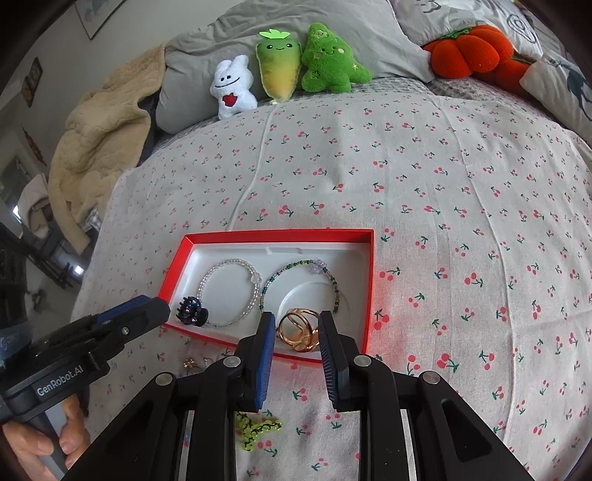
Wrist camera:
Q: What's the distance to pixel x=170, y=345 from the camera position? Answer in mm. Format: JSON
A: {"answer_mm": 203}
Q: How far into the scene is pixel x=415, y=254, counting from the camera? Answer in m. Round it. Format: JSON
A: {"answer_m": 0.18}
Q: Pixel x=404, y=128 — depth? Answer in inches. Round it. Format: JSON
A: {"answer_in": 10}
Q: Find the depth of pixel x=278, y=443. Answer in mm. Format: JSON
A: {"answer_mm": 133}
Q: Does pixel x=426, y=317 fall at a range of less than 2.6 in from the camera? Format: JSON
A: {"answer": false}
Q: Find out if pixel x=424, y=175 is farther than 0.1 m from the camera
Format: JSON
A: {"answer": true}
